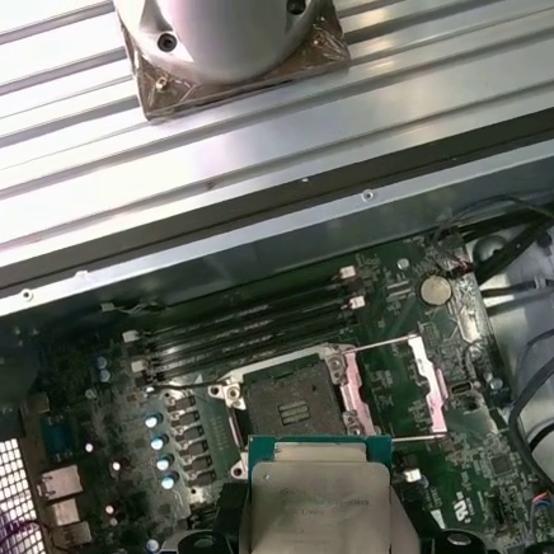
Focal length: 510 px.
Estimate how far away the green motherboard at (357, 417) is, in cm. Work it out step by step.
Actual span ≈ 28.3 cm
Edges: (82, 478), (508, 385)
Apparent span = sqrt((508 - 82)^2 + (478 - 385)^2) = 436 px
Distance = focal length * actual span / apparent span = 510 * 28.3 / 436 = 33.1 cm
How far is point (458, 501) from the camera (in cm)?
33.0
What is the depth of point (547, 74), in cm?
36.4
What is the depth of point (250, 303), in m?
0.341
